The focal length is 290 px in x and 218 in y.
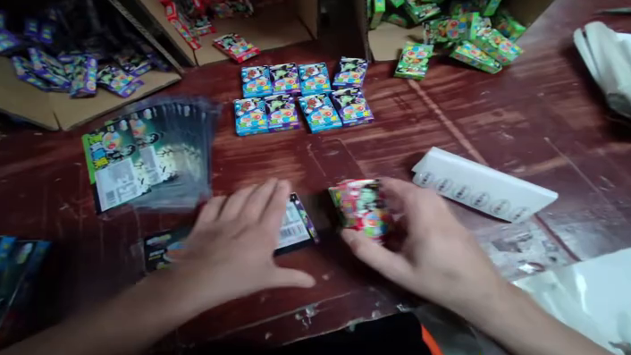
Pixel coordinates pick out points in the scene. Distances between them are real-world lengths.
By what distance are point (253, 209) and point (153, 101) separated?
0.333 metres

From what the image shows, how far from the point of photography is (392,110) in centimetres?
42.5

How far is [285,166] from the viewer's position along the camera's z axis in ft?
1.305

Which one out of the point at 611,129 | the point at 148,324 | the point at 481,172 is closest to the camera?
the point at 148,324

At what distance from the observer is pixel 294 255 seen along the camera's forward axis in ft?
1.132

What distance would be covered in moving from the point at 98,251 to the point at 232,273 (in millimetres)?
233

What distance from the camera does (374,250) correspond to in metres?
0.249

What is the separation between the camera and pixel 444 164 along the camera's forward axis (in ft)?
1.135

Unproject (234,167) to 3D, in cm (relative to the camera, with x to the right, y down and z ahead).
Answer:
(-11.5, -1.9, 40.4)

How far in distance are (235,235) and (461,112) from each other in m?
0.386

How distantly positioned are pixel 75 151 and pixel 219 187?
0.258m

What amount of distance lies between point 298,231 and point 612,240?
1.192 ft

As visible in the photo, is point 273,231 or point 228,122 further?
point 228,122

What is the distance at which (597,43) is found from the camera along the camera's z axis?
0.425 m

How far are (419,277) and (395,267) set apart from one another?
20 millimetres

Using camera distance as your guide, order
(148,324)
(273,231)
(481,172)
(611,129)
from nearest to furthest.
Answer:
(148,324) < (273,231) < (481,172) < (611,129)

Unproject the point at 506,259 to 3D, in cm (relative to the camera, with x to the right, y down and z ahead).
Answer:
(21.5, 12.2, 33.2)

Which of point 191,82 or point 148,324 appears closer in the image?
point 148,324

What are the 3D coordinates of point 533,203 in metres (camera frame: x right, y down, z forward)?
(0.243, 0.038, 0.323)

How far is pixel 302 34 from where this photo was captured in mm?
505

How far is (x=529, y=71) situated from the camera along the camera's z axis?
1.466ft

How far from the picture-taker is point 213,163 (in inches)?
16.11

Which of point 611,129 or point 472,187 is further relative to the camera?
point 611,129
